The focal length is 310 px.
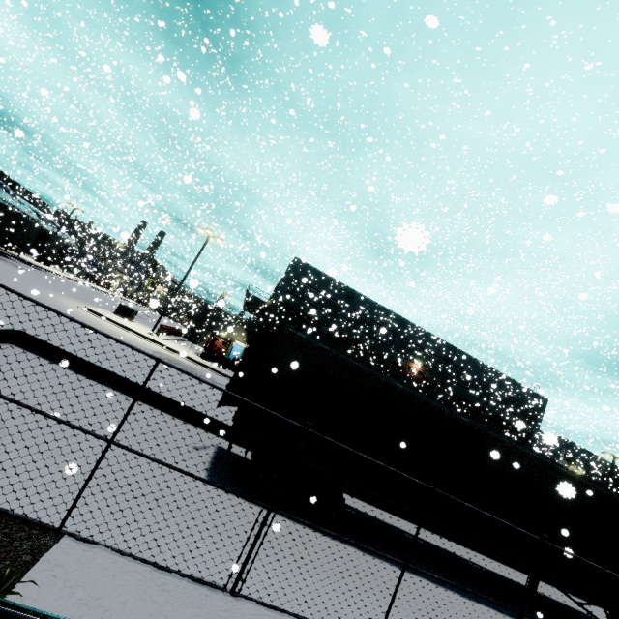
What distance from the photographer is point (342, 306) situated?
37.8 metres

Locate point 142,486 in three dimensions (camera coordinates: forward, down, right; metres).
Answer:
(5.62, 3.20, -3.03)

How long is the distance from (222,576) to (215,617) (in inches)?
31.7

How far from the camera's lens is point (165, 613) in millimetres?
2922

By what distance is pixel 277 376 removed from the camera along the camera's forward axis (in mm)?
7461

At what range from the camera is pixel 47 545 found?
311cm

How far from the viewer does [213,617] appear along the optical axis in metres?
3.15

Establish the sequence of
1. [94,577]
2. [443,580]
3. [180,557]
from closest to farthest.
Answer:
[94,577] → [180,557] → [443,580]

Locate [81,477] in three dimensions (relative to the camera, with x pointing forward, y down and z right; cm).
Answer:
(499, 270, -367)

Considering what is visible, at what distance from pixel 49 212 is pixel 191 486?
86.2 meters

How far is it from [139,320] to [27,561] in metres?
34.5

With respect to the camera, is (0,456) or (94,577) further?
(0,456)

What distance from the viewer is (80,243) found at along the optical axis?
69000 millimetres

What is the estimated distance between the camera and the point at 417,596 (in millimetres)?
6566

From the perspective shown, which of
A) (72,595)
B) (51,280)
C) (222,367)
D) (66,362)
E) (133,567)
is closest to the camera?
(72,595)

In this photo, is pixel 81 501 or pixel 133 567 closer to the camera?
pixel 133 567

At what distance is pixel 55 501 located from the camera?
379 centimetres

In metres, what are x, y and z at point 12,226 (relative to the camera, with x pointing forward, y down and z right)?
(31.38, -8.38, -30.15)

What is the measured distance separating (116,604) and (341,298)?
36852 millimetres

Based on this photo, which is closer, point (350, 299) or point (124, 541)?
point (124, 541)

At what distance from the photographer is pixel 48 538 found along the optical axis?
3.22 metres

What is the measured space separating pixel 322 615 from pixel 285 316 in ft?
108

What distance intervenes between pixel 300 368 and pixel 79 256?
80.0m
